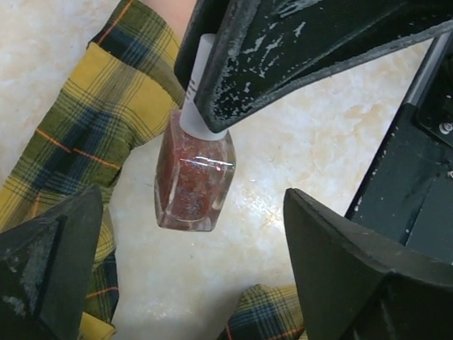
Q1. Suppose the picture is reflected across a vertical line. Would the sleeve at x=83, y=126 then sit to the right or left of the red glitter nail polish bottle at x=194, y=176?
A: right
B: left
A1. A: right

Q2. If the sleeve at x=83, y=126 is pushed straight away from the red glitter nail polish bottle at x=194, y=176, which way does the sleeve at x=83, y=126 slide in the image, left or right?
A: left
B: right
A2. A: left

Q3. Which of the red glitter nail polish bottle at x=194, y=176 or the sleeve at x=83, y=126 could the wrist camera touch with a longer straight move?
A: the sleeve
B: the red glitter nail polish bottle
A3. A: the sleeve

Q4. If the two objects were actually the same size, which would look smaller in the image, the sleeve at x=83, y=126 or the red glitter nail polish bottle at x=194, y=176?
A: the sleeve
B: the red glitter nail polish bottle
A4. A: the sleeve

